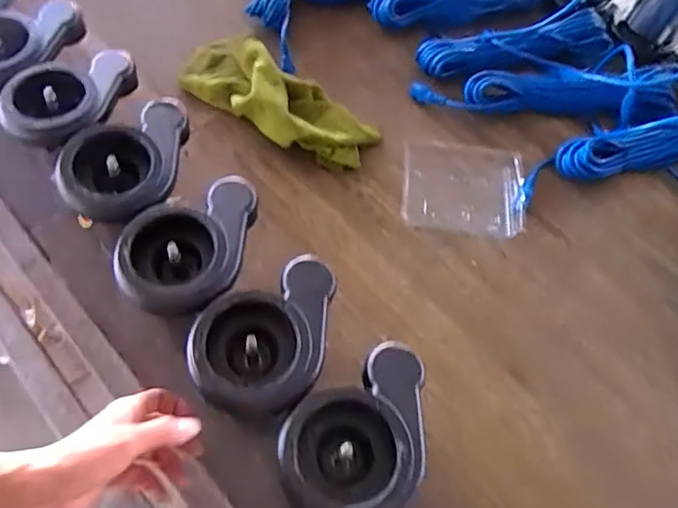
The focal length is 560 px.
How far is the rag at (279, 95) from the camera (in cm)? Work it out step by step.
Edge pixels: (199, 47), (370, 145)
Actual span ≈ 30.7 cm
Span in pixels = √((370 − 199)² + (145 − 47)²) = 197 px
Depth = focal length × actual span / span in pixels = 560 × 30.7 / 197 = 87.3 cm
